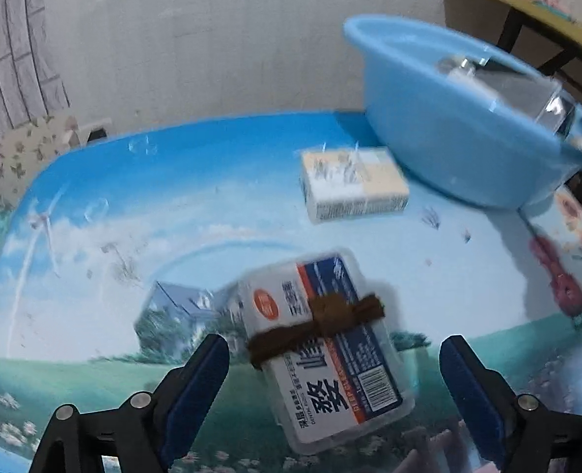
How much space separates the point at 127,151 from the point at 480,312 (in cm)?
30.5

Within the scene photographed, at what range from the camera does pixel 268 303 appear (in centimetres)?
11.7

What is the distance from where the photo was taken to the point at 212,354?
0.311ft

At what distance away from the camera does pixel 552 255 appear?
178mm

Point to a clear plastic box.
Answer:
(331,345)

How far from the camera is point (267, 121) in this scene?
26.5 cm

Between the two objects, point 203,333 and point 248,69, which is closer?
point 203,333

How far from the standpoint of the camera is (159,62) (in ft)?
1.808

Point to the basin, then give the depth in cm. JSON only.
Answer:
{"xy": [449, 123], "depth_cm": 15.1}

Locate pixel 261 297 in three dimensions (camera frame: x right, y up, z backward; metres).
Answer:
(-0.012, -0.024, -0.118)

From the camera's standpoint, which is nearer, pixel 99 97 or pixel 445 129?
pixel 445 129

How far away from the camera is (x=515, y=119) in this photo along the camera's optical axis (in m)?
0.110

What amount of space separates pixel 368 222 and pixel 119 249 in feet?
0.536

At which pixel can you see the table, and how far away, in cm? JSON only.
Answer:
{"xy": [85, 271], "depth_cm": 16.4}

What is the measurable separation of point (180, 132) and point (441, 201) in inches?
9.12

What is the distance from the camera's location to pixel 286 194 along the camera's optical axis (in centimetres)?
20.3

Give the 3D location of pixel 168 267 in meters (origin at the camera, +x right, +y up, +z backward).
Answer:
(-0.073, -0.017, -0.167)

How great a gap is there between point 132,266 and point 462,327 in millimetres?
197

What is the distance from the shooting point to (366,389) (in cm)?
9.1

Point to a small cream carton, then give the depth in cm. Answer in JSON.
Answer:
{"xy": [356, 183], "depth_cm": 18.1}

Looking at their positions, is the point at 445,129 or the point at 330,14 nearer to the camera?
the point at 445,129
